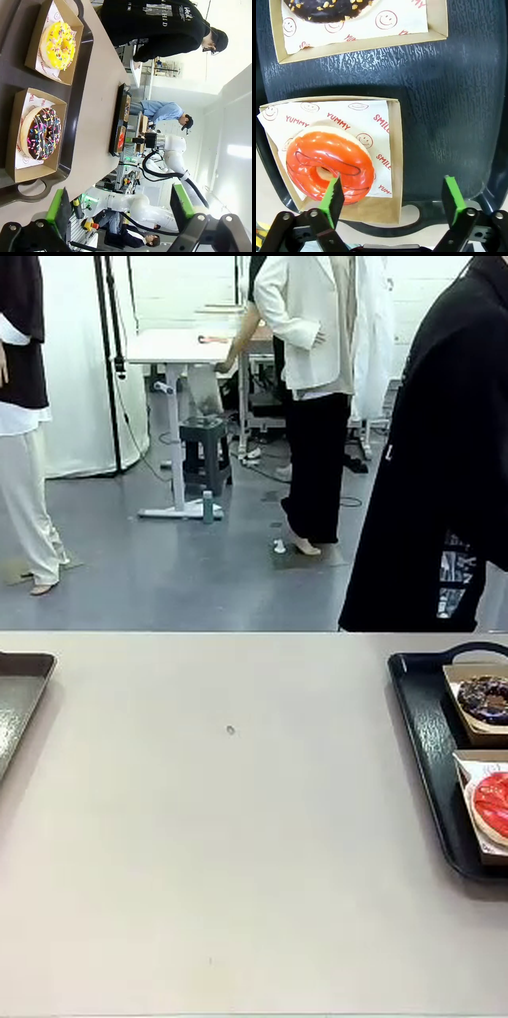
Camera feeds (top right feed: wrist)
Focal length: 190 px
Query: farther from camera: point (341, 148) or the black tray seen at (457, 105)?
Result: The black tray seen at (457, 105)
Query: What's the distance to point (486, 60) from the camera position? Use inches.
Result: 5.7in
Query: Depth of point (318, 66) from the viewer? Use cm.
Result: 16.6cm
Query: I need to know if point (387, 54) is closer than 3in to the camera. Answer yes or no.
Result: No
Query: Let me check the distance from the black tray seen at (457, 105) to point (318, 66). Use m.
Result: 0.134m
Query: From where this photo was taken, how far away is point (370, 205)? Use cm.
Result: 20.7cm
